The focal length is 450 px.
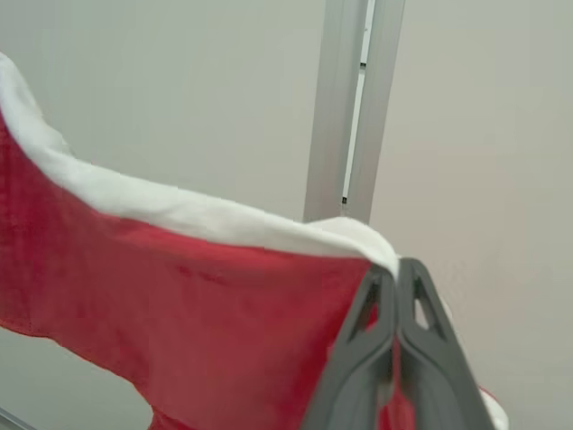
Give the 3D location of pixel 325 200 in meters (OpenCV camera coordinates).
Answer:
(0.042, -0.015, 0.476)

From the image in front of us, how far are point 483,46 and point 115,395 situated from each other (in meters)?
0.68

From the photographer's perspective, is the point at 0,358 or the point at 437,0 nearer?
the point at 437,0

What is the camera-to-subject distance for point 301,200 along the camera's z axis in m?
0.49

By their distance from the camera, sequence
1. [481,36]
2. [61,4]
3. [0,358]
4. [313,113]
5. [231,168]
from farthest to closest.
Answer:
[0,358] > [61,4] > [231,168] > [313,113] > [481,36]

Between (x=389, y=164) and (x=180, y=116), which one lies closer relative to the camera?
(x=389, y=164)

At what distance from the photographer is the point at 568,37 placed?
0.33m

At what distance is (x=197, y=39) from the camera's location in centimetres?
52.4

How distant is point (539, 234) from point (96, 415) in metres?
0.70

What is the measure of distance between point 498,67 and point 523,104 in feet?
0.13

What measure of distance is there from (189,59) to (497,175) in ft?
1.18

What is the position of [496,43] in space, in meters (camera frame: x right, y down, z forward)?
(0.177, -0.147, 0.359)

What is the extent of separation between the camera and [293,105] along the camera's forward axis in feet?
1.56

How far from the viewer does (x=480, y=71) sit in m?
0.37

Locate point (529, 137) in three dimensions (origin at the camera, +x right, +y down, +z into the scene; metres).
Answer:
(0.207, -0.068, 0.356)

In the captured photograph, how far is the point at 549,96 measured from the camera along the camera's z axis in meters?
0.34

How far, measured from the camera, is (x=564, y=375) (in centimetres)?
36.8

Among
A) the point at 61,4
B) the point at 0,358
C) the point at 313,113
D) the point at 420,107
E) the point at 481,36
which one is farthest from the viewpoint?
the point at 0,358

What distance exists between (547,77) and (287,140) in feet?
0.85

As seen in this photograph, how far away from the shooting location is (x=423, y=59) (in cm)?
39.5

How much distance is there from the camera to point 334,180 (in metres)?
0.47

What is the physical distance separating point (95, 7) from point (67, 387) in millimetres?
558

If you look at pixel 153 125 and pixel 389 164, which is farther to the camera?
pixel 153 125
